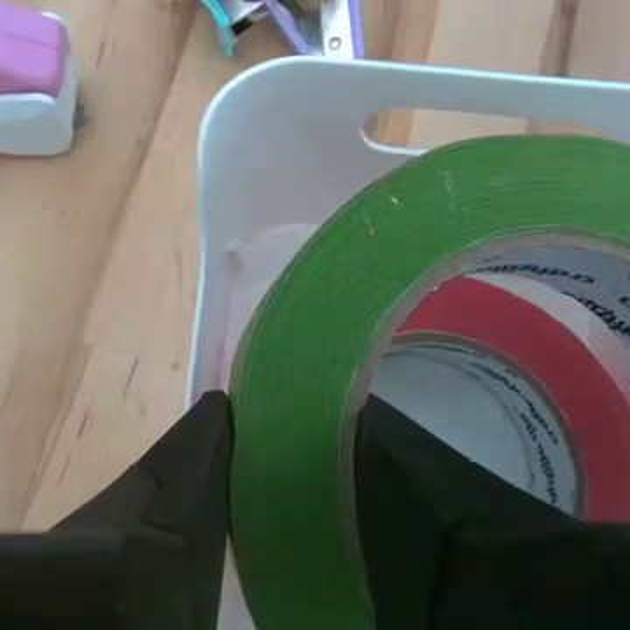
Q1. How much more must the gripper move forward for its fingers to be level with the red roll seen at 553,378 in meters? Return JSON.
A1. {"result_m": 0.030}

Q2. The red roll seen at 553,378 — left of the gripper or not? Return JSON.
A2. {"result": false}

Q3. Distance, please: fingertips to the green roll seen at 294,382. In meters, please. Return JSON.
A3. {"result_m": 0.017}

